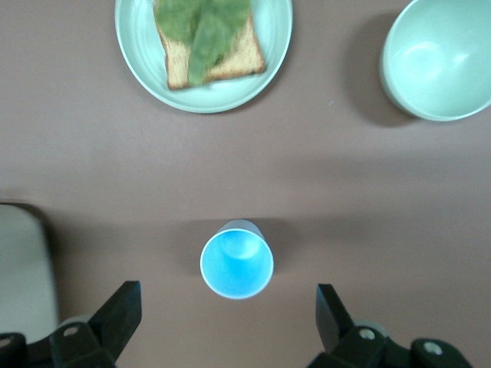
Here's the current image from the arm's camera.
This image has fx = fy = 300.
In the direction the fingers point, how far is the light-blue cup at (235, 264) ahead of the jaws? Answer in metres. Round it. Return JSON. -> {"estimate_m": 0.21}
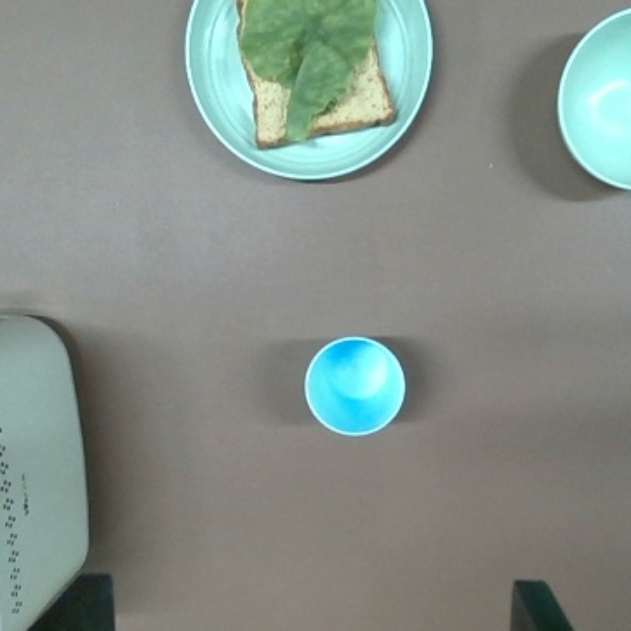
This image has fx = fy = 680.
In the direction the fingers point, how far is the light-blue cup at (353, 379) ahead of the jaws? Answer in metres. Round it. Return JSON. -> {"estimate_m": 0.43}
